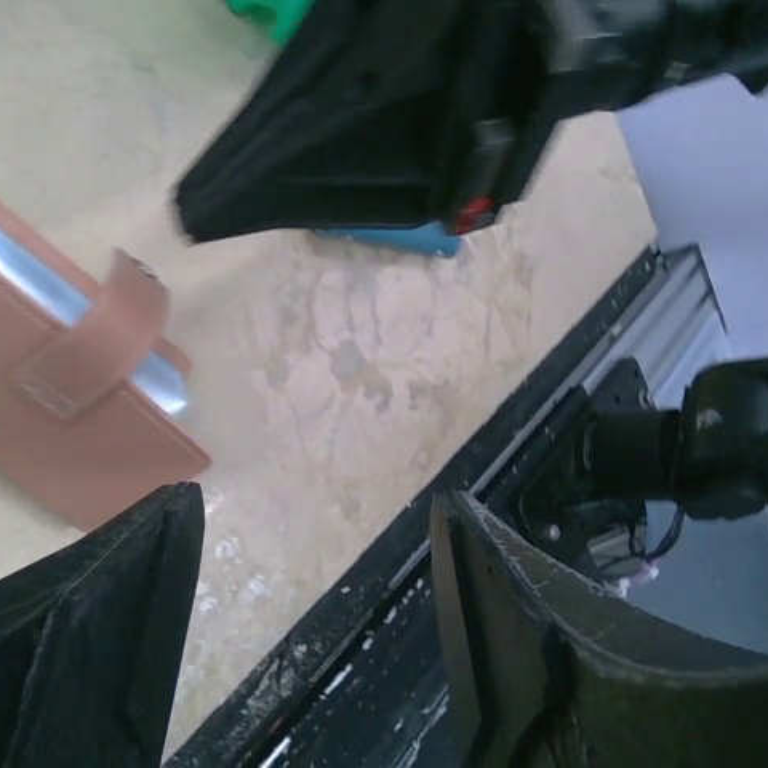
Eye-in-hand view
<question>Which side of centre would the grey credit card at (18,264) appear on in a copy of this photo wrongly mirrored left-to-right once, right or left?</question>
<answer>right</answer>
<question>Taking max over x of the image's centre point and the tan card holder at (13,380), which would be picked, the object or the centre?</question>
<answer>the centre</answer>
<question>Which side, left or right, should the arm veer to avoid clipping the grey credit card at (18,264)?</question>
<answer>right</answer>
